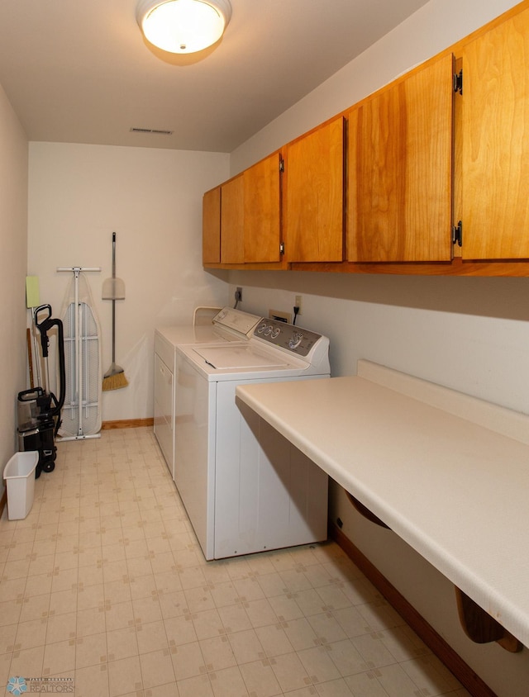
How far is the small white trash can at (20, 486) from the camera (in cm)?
281.4
